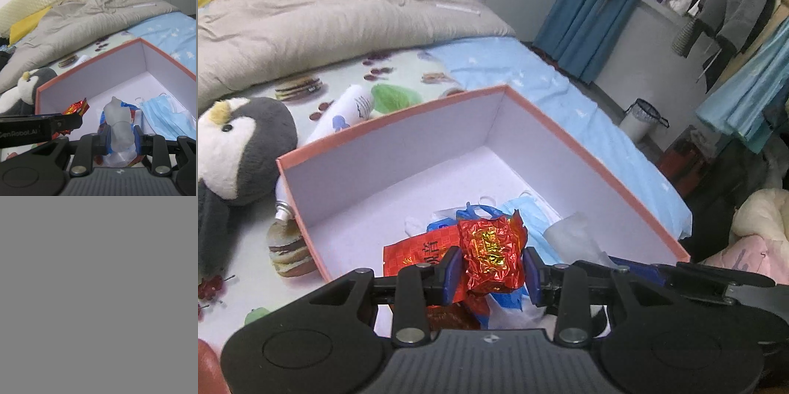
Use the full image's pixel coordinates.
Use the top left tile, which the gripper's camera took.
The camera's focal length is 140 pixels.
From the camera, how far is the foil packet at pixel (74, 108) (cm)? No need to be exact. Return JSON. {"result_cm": 20}
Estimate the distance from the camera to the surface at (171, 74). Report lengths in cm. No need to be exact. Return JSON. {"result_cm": 28}
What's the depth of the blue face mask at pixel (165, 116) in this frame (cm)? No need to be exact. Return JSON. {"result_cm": 28}
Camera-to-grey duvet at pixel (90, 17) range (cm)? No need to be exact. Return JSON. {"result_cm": 64}
